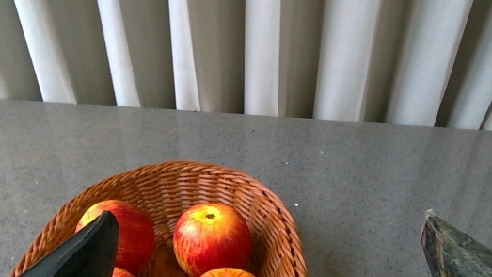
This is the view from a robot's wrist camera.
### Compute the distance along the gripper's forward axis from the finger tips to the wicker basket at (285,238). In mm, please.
Close to 167 mm.

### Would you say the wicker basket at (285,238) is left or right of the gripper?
Pretty sure it's right.

